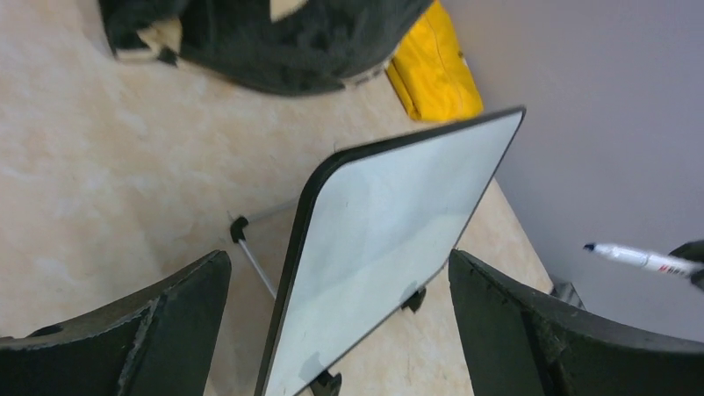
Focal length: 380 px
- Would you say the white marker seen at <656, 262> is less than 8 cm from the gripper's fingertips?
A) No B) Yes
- A) No
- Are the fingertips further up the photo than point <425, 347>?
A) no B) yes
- B) yes
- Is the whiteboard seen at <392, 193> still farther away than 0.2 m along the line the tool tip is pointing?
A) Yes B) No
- B) No
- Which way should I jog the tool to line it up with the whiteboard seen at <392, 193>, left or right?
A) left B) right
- B) right
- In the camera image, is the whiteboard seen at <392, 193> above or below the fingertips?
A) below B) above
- B) above
